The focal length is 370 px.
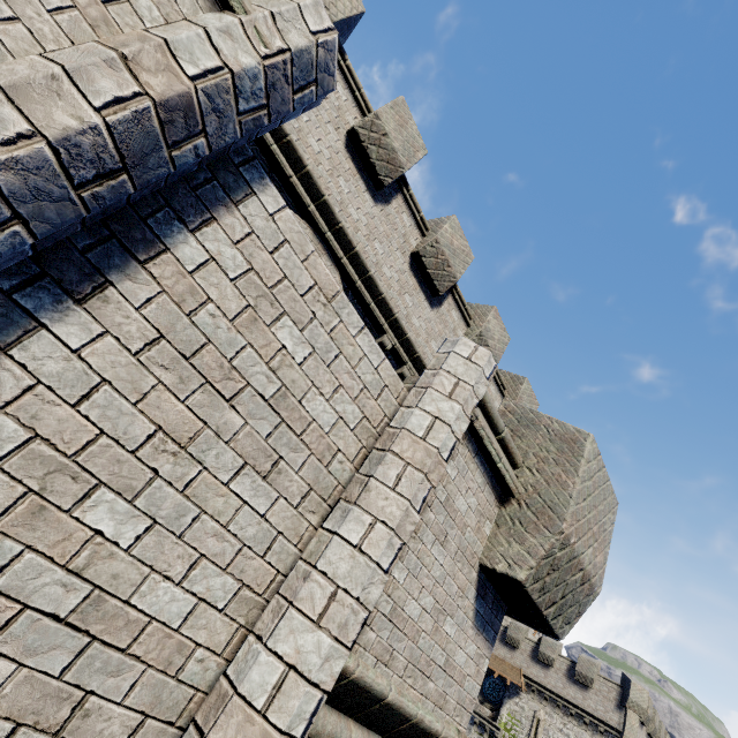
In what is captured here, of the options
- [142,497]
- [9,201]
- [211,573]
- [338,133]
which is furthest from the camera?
[338,133]

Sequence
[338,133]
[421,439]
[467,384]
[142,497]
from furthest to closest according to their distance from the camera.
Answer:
1. [338,133]
2. [467,384]
3. [421,439]
4. [142,497]

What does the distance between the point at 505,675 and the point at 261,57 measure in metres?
43.8

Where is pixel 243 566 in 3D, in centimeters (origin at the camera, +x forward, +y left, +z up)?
(245, 83, -131)

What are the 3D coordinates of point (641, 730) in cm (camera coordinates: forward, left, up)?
(2873, -2124, -2815)

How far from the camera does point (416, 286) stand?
31.1ft

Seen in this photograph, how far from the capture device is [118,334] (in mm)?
2008

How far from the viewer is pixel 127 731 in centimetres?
199

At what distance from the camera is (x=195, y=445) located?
89.0 inches

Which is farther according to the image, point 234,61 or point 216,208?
point 216,208

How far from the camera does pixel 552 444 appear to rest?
4207 mm

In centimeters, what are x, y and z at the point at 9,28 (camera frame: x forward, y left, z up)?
(142, 138, 131)

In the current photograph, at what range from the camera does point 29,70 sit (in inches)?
54.9

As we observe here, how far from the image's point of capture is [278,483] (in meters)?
2.63

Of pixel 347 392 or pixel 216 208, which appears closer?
pixel 216 208

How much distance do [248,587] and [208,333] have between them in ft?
5.58

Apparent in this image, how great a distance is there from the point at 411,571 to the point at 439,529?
0.44 metres

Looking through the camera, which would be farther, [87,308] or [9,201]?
[87,308]

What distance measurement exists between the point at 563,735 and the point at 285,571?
4088 cm

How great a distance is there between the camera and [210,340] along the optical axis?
7.68ft

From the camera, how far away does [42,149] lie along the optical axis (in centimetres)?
141

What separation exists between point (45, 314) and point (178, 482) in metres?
1.11

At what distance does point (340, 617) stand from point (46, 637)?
4.92ft
